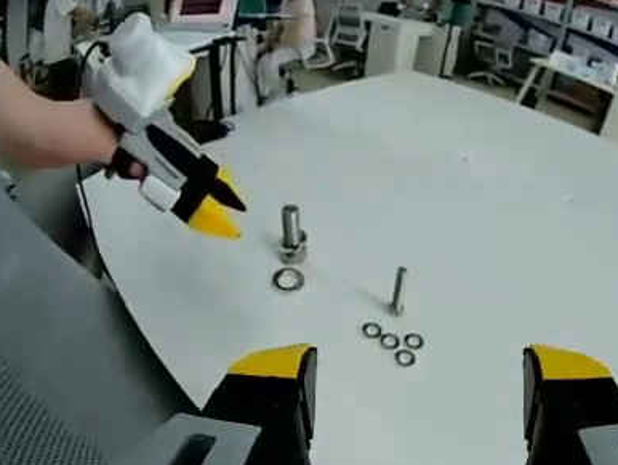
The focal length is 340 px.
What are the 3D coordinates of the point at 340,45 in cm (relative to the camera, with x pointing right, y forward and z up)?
(26.5, 362.3, 222.5)

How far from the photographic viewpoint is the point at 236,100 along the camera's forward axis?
2.235 meters

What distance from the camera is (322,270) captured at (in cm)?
38.4

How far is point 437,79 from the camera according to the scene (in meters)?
1.089

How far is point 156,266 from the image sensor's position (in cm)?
38.8

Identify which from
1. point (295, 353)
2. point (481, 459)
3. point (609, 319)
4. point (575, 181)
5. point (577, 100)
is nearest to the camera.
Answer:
point (295, 353)

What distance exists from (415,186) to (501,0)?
17.823 feet

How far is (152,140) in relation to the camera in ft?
0.868

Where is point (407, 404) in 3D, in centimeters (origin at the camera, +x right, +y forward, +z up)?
(7.4, 25.4, -14.9)

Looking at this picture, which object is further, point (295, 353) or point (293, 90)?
point (293, 90)

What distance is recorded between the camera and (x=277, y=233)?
43.5 cm

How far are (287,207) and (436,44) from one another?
403.8 centimetres

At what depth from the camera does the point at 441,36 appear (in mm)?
3315

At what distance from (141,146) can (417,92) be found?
0.907 meters

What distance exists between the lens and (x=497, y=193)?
496 mm

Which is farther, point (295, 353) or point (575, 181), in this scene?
point (575, 181)

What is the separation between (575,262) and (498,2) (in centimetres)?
552.9

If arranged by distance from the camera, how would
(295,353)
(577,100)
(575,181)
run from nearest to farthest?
(295,353) < (575,181) < (577,100)

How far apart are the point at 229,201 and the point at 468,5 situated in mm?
4376

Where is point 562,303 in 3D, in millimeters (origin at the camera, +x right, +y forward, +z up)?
(291, 312, -95)

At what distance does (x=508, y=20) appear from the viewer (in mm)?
3774

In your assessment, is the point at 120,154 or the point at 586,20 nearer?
the point at 120,154

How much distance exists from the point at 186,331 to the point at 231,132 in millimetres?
469
